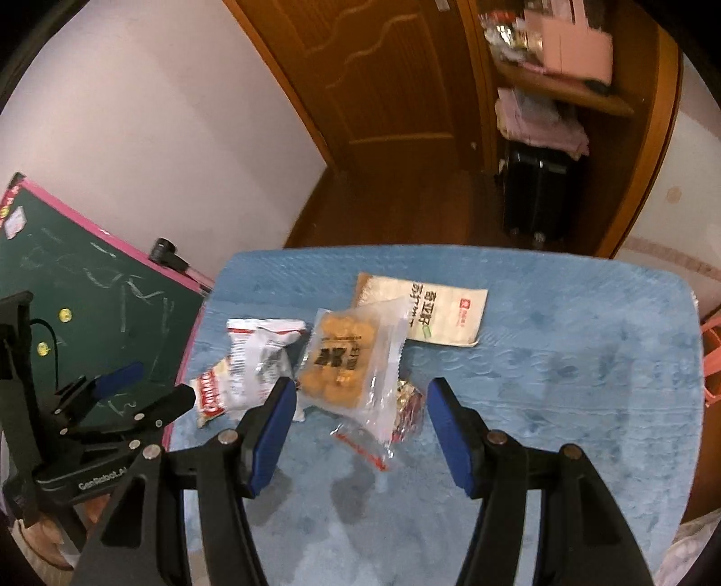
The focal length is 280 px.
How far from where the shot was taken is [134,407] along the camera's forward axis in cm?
44.3

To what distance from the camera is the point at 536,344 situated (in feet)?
0.675

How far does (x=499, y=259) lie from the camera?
0.814 ft

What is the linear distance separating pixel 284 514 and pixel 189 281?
1.778ft

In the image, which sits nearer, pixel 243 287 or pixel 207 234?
pixel 243 287

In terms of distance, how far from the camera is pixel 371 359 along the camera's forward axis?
0.191m

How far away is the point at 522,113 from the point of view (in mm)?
566

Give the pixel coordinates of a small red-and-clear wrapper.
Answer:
(401, 410)

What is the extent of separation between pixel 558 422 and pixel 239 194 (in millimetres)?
1155

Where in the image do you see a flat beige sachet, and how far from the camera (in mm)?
[433, 316], 239 mm

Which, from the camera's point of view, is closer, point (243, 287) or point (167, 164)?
point (243, 287)

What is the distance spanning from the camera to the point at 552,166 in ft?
1.936

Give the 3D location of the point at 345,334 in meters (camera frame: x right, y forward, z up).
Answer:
(-0.013, 0.221, -0.019)

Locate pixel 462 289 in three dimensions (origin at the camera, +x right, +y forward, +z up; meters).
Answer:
(0.092, 0.240, 0.019)

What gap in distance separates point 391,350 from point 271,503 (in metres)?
0.211

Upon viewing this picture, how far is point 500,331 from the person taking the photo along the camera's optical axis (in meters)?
0.222

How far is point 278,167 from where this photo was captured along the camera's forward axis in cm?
110.4

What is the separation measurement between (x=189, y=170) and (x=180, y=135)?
13.9cm

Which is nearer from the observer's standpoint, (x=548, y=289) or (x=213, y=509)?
(x=213, y=509)
